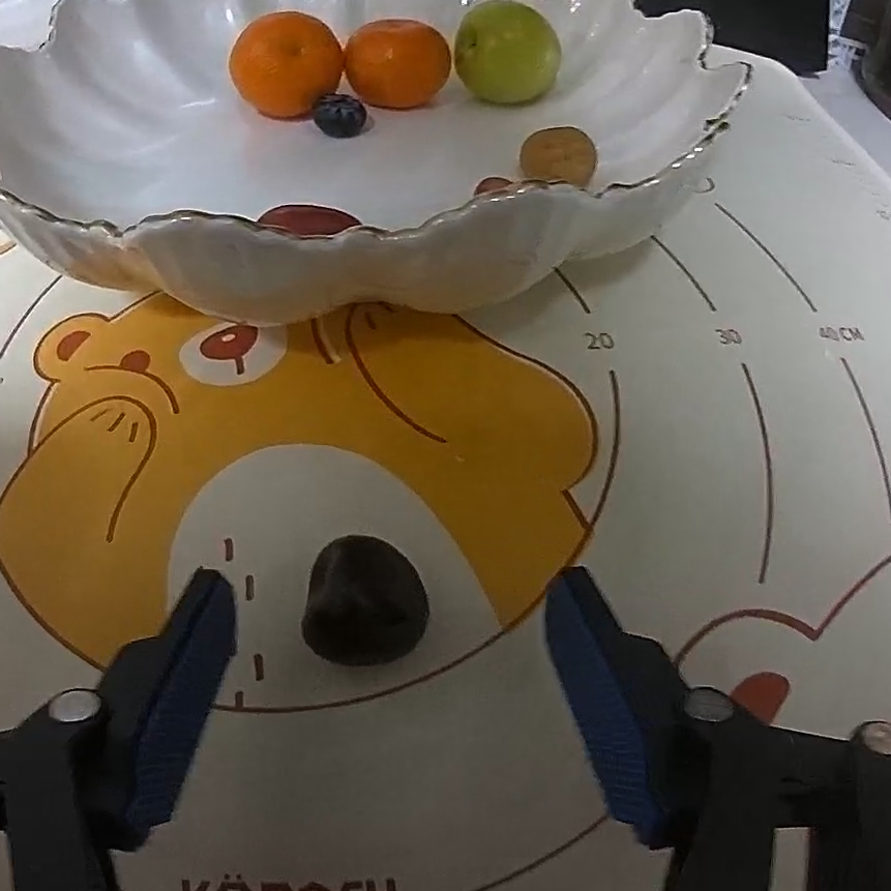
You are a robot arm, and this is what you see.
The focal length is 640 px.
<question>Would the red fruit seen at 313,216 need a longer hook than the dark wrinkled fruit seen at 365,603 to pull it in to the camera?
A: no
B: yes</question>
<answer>B</answer>
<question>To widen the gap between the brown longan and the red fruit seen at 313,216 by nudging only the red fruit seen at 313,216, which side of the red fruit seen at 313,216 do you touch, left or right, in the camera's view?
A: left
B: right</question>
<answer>B</answer>
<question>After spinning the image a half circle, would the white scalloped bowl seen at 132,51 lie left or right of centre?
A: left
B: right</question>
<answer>B</answer>
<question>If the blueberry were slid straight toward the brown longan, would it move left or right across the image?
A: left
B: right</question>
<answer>B</answer>
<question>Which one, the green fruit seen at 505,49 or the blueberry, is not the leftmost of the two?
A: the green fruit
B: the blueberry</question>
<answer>A</answer>
